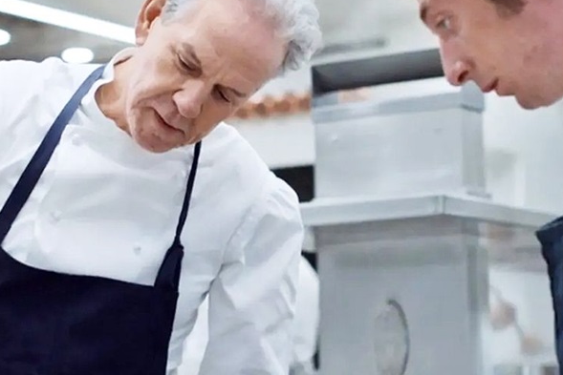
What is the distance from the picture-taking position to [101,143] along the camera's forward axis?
1.63 metres

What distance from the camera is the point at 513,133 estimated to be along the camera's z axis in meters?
6.27

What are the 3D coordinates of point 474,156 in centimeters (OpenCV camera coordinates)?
(34, -6, 222)

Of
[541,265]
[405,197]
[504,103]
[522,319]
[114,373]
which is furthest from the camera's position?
[504,103]

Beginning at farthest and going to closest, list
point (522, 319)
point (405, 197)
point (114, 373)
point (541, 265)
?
point (522, 319) > point (541, 265) > point (405, 197) > point (114, 373)

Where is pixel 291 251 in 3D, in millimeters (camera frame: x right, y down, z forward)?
(13, 87, 1689)

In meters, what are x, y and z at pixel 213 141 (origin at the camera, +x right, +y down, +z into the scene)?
(-0.09, -0.06, 1.71)

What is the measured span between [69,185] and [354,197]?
26.0 inches

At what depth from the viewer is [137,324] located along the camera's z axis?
5.09 feet

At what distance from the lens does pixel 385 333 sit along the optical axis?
2.14m

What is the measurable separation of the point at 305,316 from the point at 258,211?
2071 millimetres

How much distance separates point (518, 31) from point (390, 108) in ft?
2.92

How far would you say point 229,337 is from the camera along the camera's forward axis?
1609mm

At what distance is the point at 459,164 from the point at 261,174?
1.89 feet

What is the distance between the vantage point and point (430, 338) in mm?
2091

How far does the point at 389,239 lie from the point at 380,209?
0.12 metres

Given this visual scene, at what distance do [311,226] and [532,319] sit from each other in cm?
168

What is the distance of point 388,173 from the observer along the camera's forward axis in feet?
7.36

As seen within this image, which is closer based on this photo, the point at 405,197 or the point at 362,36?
the point at 405,197

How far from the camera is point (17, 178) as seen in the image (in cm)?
161

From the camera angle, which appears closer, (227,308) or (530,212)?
(227,308)

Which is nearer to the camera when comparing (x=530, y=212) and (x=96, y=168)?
(x=96, y=168)

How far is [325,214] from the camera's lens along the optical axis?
2.10 m
